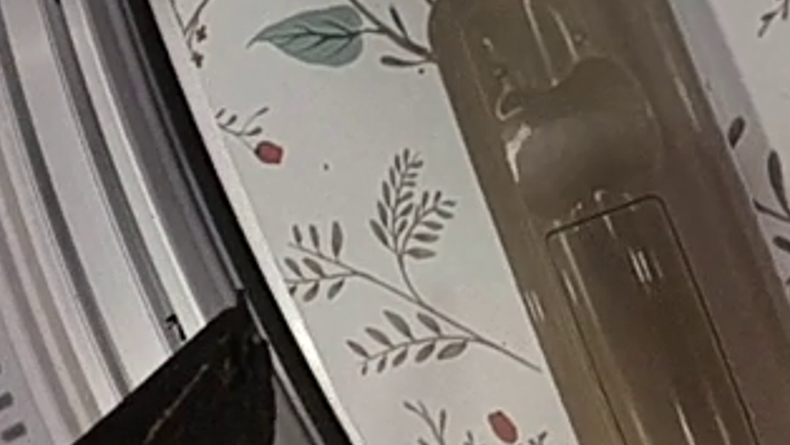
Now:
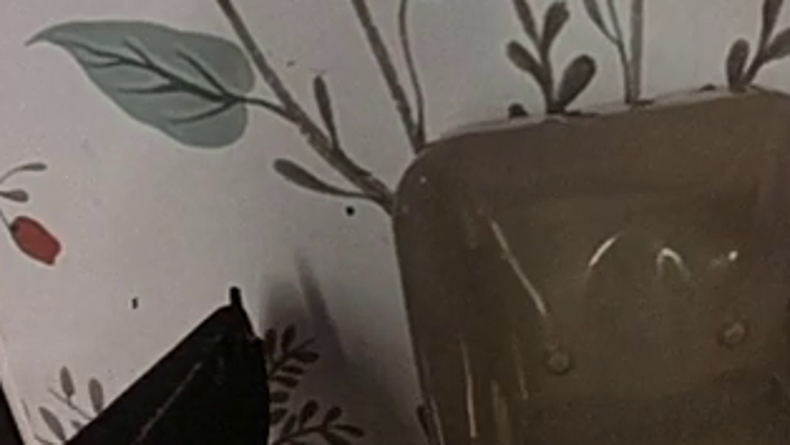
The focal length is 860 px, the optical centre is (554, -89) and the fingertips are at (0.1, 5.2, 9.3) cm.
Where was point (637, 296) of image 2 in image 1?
[534, 42]
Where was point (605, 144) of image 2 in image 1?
out of view
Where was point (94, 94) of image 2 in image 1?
[286, 59]
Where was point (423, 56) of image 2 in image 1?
out of view
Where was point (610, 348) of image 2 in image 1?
[526, 70]
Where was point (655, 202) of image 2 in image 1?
out of view
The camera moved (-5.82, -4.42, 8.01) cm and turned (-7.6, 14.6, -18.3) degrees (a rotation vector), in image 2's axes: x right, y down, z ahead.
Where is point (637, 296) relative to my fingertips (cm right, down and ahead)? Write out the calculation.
In image 1: (534, 42)
Lens distortion: large, but it has little effect on this depth
Without the rotation = (534, 42) rotated by (7.6, -14.6, 18.3) degrees = (290, -118)
Shift in y = -118 − 296 = -414 px
Pixels from centre = -118 − (-89) = -29 px
Depth = (focal length × move down − pixels from centre × move ahead) ÷ shift = (860 × (-4.42) − (-29) × 8.01) ÷ (-414) = (-3801.2 − (-232.29)) ÷ (-414) = -3568.91 ÷ (-414) = 8.6 cm
Right of the camera ≈ 0.9 cm
Down from the camera ≈ 4.2 cm
From the fingertips = (right, down, depth) − fingertips = (0.9, 4.2, 8.6) − (0.1, 5.2, 9.3) = (0.8, -1.0, -0.7) cm
If I closed now, would that point be between the fingertips? maybe
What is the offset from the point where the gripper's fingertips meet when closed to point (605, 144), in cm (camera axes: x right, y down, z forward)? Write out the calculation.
In image 1: out of view, so can't triangulate
Estimated depth ≈ 8.5 cm
Right of the camera = (x − centre x) × depth ÷ focal length = (605 − 554) × 8.5 ÷ 860 = 0.5 cm
Down from the camera = (y − centre y) × depth ÷ focal length = (144 − (-89)) × 8.5 ÷ 860 = 2.3 cm
From the fingertips = (right, down, depth) − fingertips = (0.5, 2.3, 8.5) − (0.1, 5.2, 9.3) = (0.4, -2.9, -0.8) cm
If I closed now, would that point be between the fingertips? no
